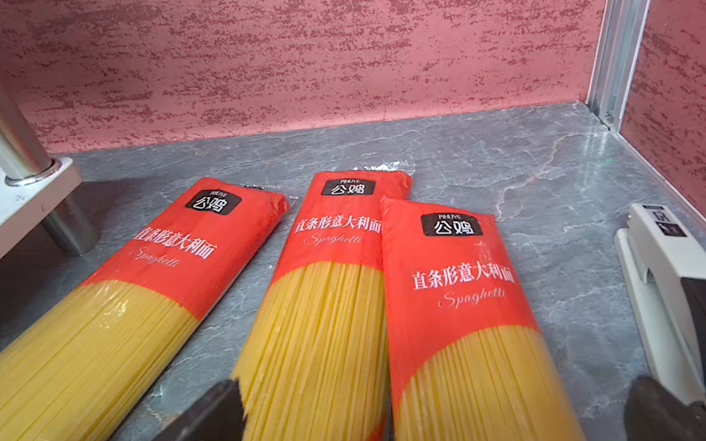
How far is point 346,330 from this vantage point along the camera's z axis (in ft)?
0.745

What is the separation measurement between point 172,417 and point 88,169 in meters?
0.306

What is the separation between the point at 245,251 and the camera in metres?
0.305

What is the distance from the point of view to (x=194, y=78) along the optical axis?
46.0cm

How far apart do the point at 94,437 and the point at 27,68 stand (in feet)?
1.296

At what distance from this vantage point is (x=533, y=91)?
0.449 meters

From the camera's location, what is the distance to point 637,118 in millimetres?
401

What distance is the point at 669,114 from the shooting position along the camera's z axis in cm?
34.8

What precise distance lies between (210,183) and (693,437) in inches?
13.27

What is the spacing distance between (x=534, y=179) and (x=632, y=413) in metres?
0.273

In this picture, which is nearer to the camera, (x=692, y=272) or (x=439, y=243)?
(x=692, y=272)

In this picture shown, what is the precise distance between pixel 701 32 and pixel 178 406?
47.5 cm

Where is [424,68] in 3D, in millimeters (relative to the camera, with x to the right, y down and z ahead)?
(84, -166, 438)

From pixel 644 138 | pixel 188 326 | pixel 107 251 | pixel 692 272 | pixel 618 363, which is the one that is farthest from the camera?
pixel 644 138

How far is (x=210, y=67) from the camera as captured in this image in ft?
1.482

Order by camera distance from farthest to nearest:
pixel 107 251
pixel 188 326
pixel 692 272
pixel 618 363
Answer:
pixel 107 251 > pixel 188 326 > pixel 618 363 > pixel 692 272

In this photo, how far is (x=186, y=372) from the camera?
26.0 cm

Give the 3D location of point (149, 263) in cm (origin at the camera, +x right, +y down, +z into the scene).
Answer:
(-12.6, 2.3, 28.8)

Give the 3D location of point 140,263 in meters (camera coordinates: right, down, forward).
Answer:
(-0.131, 0.023, 0.289)

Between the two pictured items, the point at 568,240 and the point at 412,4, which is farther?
the point at 412,4

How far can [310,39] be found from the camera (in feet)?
1.397

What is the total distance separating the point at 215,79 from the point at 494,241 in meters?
0.357

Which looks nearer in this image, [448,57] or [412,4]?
[412,4]
